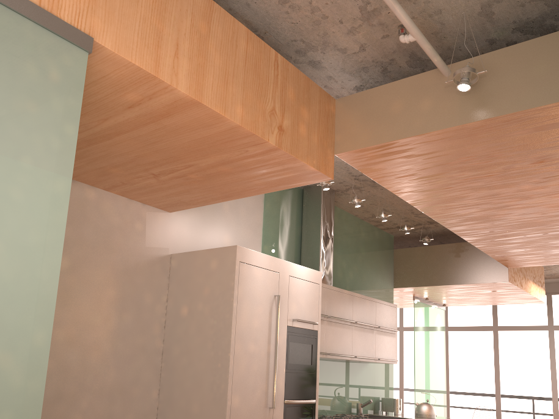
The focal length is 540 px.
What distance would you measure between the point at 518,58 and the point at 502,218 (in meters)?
2.10

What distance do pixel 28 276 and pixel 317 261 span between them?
4120 mm

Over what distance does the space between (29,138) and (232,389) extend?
2455mm

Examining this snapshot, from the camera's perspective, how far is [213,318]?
3.96 m

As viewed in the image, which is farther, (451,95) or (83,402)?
(83,402)

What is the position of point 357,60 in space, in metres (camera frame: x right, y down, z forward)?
(0.51, -0.97, 3.66)

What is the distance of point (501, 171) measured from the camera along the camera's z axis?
3779 millimetres

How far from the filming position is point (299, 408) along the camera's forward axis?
4.35m

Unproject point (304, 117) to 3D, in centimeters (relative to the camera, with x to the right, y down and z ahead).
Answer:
(15, -56, 339)

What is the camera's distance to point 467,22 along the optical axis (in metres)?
3.25

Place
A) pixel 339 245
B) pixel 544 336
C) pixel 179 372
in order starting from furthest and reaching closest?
1. pixel 544 336
2. pixel 339 245
3. pixel 179 372

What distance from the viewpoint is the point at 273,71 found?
3180 millimetres

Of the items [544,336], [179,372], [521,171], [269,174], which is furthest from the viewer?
[544,336]

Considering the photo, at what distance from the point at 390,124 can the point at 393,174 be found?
0.58 metres

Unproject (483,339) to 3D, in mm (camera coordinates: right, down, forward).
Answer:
(4196, 2670, 10998)

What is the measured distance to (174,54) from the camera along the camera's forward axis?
2.54 metres

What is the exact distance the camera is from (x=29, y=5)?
6.46ft

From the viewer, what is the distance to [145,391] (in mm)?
3997

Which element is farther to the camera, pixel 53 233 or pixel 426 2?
pixel 426 2

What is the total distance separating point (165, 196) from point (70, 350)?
1296 mm

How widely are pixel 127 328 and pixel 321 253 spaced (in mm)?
2405

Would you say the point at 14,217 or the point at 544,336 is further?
the point at 544,336

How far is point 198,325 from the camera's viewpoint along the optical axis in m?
4.03
